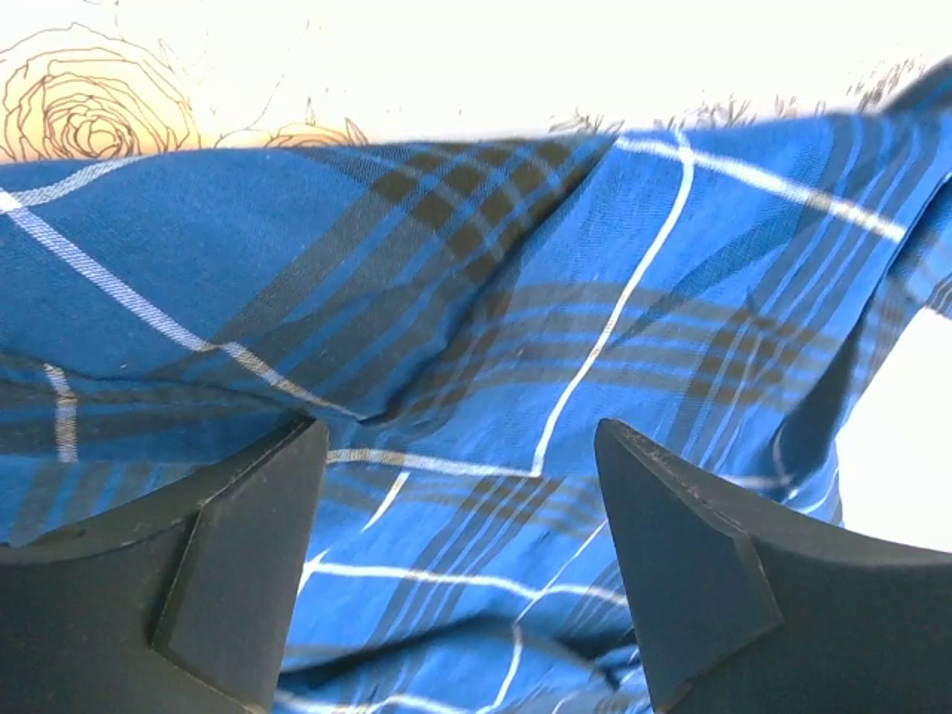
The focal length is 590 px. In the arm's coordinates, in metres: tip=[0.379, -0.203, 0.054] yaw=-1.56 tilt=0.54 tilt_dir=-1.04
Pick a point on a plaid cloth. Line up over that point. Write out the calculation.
Plaid cloth: pixel (461, 304)
Going straight down, the gripper lands at: (431, 395)
Offset right in the image ≈ 0.011 m
Offset up in the image ≈ 0.025 m
Image right, in the arm's axes = (cos(yaw), sin(yaw)) = (cos(-1.56), sin(-1.56)) = (0.011, -1.000)
Image up, in the arm's axes = (-sin(yaw), cos(yaw)) = (1.000, 0.011)
Move = offset right · image right + offset up · image up = 0.011 · (0.011, -1.000) + 0.025 · (1.000, 0.011) = (0.025, -0.011) m
Goal = tip + move = (0.379, -0.203) + (0.025, -0.011) = (0.404, -0.214) m
Length of the move = √(0.025² + (-0.011)²) = 0.027 m
Lined up to begin with (within 0.02 m)? 0.027 ≥ 0.02, so no
